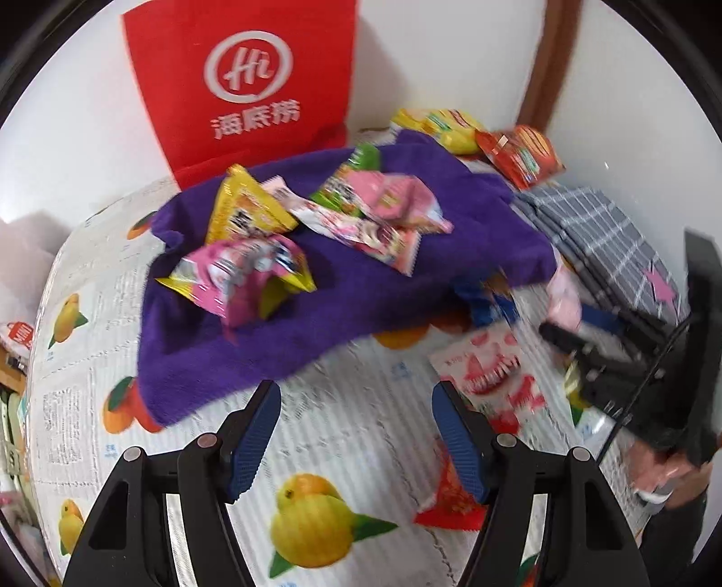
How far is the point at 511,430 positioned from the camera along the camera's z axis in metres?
0.156

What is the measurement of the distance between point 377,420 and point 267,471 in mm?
79

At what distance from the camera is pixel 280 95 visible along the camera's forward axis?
21.8cm

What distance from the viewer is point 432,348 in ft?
0.641

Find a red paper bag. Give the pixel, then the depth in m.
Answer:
(253,85), 0.194 m

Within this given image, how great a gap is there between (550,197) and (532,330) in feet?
0.704

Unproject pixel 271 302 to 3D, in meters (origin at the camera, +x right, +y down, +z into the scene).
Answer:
(-0.060, -0.007, 0.190)

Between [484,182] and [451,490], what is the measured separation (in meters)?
0.291

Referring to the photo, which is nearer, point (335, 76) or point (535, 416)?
point (535, 416)

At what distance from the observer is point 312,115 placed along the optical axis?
0.256 metres

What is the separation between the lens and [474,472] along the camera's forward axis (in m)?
0.066

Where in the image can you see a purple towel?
(361, 289)

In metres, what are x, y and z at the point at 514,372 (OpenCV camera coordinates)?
(0.109, 0.041, 0.165)

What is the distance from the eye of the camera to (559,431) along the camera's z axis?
15.8 centimetres

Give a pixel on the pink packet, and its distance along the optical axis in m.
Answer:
(564, 302), 0.171 m

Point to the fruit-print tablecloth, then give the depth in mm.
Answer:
(352, 451), 157 mm

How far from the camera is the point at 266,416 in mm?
96

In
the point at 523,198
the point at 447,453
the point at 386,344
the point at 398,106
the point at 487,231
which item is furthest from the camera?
the point at 398,106

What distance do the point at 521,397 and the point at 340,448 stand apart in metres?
0.128

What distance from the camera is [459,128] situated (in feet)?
1.115

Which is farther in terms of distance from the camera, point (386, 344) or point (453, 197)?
point (453, 197)
